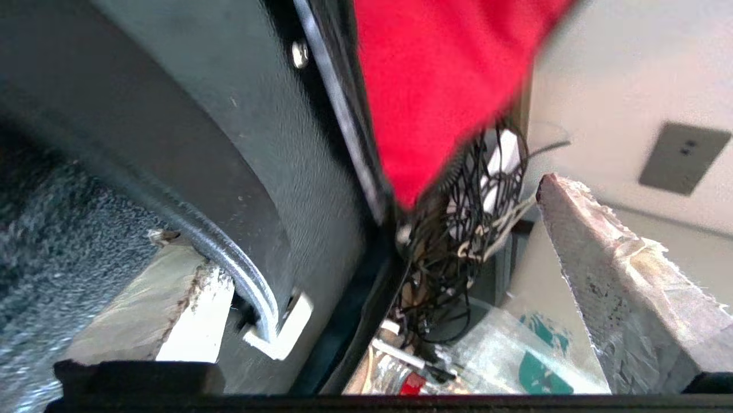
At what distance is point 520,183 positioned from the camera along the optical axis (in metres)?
0.775

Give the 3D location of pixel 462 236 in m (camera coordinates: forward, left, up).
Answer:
(0.706, -0.181, -0.052)

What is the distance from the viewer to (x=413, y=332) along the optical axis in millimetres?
677

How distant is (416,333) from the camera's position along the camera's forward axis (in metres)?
0.672

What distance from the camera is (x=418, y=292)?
0.743 m

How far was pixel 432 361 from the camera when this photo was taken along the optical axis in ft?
1.967

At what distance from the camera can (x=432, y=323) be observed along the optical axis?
68.3 cm

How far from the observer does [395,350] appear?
66.1 cm

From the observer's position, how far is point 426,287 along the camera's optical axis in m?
0.747

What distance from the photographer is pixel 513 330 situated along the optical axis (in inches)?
22.46

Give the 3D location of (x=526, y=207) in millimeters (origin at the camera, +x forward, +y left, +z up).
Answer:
(814, -352, 5)

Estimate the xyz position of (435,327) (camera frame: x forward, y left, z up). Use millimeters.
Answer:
(665, -122, -212)
